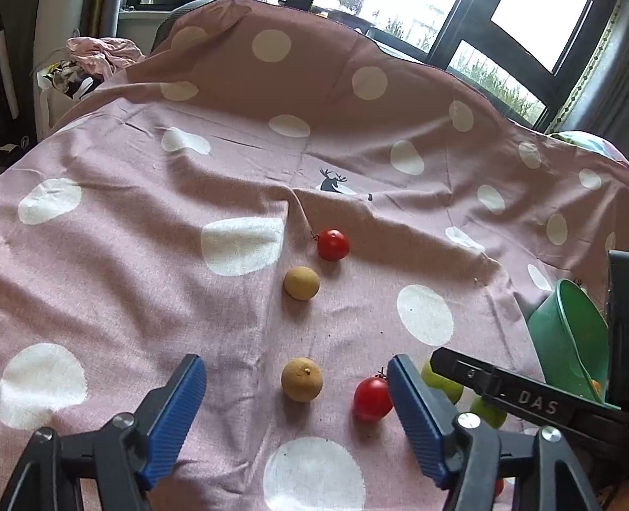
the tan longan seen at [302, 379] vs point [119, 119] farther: point [119, 119]
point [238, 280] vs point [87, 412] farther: point [238, 280]
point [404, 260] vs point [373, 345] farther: point [404, 260]
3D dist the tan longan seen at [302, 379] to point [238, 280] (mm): 78
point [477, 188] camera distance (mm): 515
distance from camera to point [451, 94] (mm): 515
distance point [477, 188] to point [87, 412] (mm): 625
